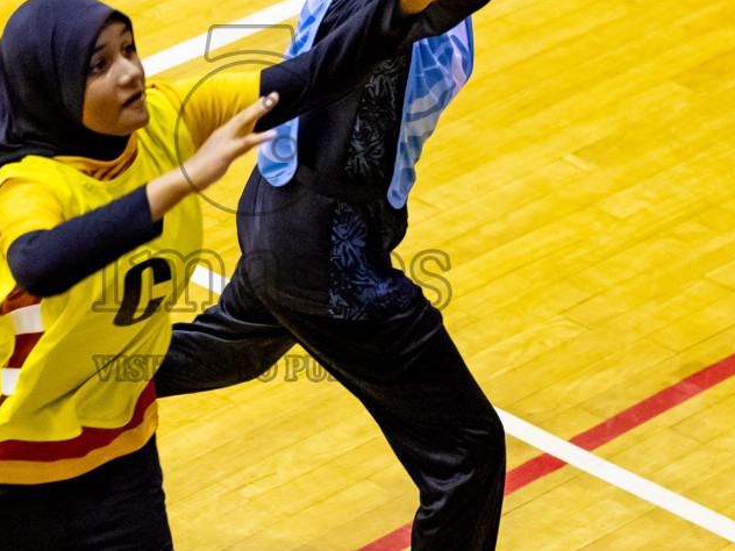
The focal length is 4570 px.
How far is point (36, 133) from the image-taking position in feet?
32.3

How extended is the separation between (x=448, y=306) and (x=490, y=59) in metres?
2.94

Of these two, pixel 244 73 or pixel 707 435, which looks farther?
pixel 707 435

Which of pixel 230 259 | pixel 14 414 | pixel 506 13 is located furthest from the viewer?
pixel 506 13

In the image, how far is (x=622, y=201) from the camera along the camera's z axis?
55.1 ft

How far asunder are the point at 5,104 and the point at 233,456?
14.6ft

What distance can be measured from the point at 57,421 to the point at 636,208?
7016 mm

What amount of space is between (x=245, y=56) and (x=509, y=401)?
10.4 ft

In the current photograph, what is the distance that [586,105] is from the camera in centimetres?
1787

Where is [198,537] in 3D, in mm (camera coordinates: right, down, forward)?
(-501, 776, 13530)

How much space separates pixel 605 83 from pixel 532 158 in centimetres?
96

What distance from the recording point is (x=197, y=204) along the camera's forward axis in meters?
9.95

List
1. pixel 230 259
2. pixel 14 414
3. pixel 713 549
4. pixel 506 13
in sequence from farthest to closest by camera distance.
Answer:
pixel 506 13
pixel 230 259
pixel 713 549
pixel 14 414

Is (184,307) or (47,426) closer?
(47,426)

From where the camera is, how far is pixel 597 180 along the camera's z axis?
17018mm

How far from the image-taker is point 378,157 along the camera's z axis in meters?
11.4

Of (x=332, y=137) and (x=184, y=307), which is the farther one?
(x=184, y=307)

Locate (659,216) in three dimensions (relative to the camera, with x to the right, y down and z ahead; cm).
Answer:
(106, -21, 1665)

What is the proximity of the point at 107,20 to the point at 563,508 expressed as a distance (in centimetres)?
461

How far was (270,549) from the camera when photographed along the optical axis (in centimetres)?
1346

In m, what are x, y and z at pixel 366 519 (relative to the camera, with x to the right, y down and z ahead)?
(0.00, 0.73, 13.74)

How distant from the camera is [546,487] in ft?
46.1

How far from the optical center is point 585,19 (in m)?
19.0
